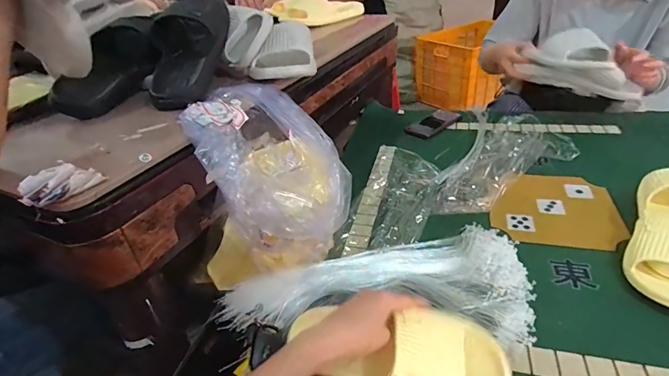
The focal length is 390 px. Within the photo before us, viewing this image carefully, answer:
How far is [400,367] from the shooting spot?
38.9 centimetres

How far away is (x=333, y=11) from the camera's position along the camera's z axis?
3.599 feet

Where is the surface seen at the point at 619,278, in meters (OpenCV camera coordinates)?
(0.415, 0.131, 0.564)

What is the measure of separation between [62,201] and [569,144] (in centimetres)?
96.2

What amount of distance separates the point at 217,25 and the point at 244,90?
13.6cm

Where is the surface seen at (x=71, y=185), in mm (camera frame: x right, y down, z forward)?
(-245, -3, 361)

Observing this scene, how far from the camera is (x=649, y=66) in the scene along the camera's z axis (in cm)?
89.2

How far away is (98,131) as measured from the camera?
0.527 meters

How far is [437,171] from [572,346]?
444mm

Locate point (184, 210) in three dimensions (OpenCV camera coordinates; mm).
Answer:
(-189, 29, 489)

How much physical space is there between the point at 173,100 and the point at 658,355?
27.64 inches

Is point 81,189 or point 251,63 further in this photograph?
point 251,63

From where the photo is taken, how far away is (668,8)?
1063mm

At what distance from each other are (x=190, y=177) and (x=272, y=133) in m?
0.191

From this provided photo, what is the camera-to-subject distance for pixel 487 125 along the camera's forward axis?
3.229 ft

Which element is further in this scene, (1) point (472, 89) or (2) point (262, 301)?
(1) point (472, 89)

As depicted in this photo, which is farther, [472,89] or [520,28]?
[472,89]

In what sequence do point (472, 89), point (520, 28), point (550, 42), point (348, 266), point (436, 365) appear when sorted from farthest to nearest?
point (472, 89) → point (520, 28) → point (550, 42) → point (348, 266) → point (436, 365)

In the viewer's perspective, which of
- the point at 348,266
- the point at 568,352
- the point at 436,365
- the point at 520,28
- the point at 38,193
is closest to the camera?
the point at 38,193

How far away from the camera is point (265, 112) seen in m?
0.597

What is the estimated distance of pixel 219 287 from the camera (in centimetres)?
57.1

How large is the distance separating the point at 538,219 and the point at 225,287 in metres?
0.549

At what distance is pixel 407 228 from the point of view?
69.3 centimetres
